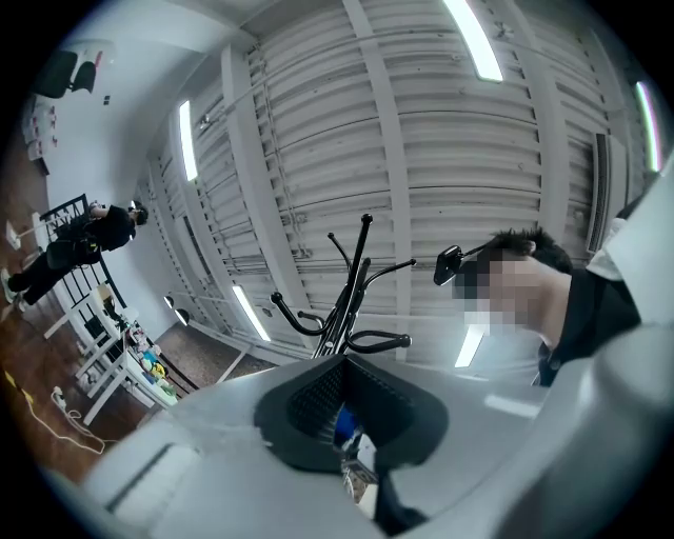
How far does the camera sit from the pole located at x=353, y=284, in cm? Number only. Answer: 31.3
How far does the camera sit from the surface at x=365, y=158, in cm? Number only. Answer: 140.1
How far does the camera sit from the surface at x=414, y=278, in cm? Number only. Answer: 188.6
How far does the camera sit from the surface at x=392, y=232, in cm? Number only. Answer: 170.6
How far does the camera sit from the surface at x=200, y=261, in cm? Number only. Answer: 274.0
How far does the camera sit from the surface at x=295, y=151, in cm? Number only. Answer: 153.8
